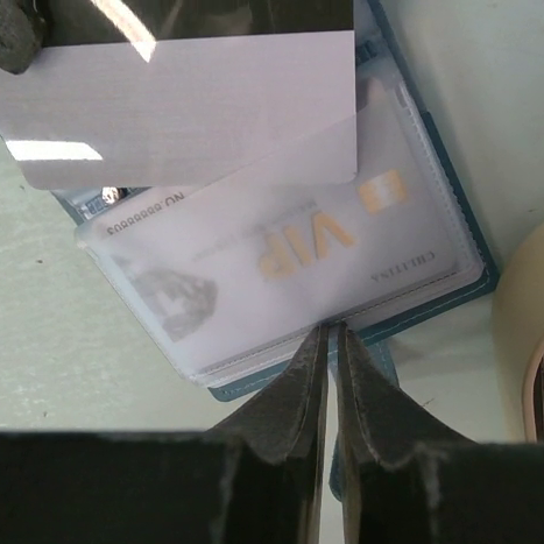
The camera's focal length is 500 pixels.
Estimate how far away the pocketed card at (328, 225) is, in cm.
14.1
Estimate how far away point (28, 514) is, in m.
0.030
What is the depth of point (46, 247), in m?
0.154
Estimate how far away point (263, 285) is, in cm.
14.0
